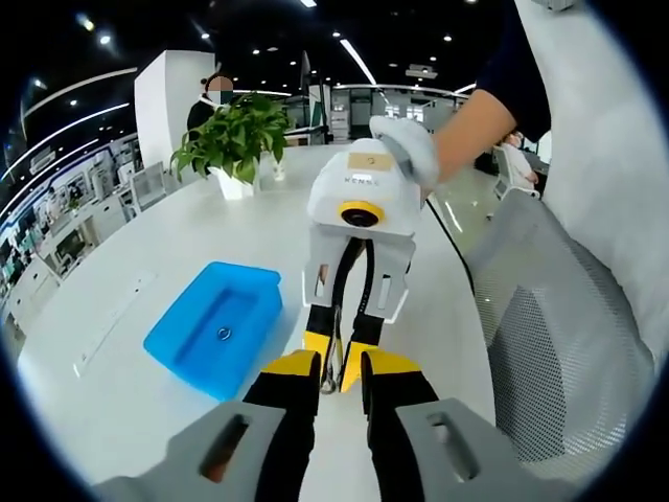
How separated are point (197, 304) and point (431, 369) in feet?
0.991

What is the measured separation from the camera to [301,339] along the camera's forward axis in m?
0.241

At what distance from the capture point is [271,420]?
1.97 inches

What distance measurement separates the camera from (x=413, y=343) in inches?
8.96

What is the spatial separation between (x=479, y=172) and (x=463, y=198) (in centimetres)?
235.9

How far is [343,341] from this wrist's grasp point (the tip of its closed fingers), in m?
0.130

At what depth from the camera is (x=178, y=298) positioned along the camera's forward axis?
221mm

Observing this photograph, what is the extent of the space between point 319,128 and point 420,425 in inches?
80.99

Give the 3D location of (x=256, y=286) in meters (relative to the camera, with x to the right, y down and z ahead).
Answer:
(-0.110, 0.046, 0.279)

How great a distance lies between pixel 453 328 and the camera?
23.6 cm

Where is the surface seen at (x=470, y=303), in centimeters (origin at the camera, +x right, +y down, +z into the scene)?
(18.7, 7.4, 26.5)

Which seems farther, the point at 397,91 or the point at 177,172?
the point at 397,91

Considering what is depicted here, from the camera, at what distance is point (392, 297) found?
6.26 inches

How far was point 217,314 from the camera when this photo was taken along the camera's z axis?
0.875 feet

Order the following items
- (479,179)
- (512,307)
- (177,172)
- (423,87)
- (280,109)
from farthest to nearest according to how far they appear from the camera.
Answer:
1. (423,87)
2. (479,179)
3. (280,109)
4. (177,172)
5. (512,307)

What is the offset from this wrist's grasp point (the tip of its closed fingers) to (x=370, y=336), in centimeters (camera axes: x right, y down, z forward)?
(2.0, 0.4, 3.7)

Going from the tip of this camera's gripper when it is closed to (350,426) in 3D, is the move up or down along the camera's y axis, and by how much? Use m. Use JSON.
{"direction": "down", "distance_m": 0.101}

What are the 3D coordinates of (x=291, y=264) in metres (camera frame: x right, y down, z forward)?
(-0.079, 0.021, 0.361)

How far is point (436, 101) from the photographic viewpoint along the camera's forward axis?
172.01 inches

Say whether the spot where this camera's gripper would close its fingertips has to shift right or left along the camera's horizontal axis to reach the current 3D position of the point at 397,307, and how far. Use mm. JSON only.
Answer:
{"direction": "right", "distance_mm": 41}

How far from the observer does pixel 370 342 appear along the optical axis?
0.152m

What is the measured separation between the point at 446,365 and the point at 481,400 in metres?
0.060

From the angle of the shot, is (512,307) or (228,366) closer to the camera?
(228,366)

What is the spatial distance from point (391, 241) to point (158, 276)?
44.4 centimetres

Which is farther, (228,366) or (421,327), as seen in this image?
(421,327)

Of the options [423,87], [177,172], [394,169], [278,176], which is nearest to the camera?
[394,169]

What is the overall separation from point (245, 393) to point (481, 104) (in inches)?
16.60
